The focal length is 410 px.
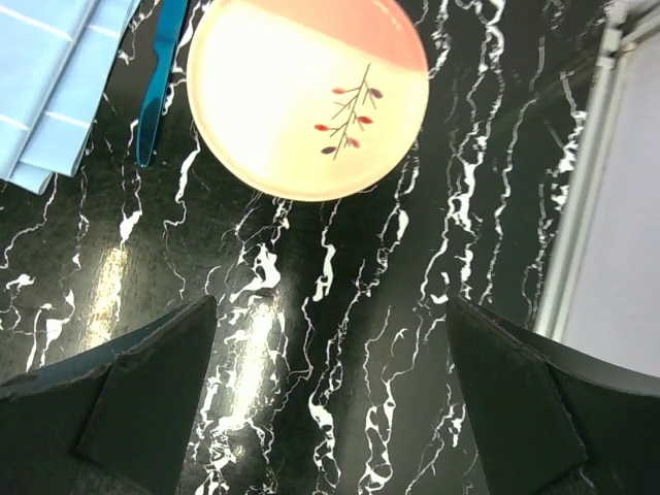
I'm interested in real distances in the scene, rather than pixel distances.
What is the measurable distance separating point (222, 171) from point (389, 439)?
287mm

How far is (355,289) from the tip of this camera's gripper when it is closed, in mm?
221

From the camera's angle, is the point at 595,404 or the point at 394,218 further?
the point at 394,218

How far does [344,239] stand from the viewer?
367mm

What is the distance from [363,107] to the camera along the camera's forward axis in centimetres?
36.0

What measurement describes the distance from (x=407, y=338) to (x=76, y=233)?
1.008 feet

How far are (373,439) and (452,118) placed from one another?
12.09 inches

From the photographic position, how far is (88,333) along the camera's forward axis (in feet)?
1.141

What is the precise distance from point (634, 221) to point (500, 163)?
0.418ft

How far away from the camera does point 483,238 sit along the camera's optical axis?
379 mm

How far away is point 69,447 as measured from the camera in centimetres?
6.8

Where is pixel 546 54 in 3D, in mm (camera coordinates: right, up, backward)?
(204, 190, -384)

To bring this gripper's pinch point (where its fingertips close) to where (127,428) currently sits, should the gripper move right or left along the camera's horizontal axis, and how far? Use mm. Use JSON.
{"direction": "left", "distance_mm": 43}

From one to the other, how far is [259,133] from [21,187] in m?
0.209

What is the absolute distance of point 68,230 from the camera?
1.135 ft

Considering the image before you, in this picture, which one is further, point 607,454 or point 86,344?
point 86,344

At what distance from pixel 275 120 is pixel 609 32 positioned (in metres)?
0.345

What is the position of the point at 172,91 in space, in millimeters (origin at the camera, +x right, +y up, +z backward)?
(-142, 142, -354)

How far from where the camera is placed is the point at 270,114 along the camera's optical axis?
35.3cm

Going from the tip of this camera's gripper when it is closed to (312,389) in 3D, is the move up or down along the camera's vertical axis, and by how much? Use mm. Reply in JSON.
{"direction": "down", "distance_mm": 105}

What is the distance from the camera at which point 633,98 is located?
0.394m

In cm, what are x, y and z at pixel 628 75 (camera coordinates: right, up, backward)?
(30.0, 17.9, -40.7)

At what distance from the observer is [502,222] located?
1.248 ft

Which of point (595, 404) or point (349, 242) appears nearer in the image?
point (595, 404)

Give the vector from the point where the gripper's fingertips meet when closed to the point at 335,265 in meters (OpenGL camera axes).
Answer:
(0.003, 0.007, -0.218)
